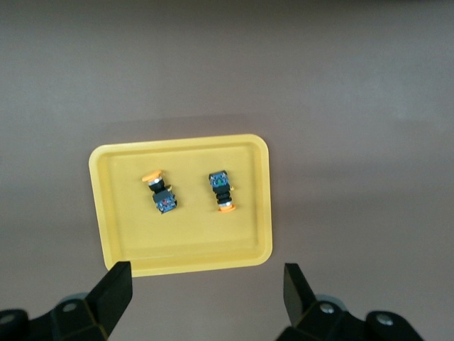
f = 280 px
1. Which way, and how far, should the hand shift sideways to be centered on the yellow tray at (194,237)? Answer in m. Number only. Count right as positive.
-0.056
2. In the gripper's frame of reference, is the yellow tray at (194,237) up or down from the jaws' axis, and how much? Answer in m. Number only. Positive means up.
-0.123
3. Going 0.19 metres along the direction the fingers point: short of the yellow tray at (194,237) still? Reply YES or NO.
YES.
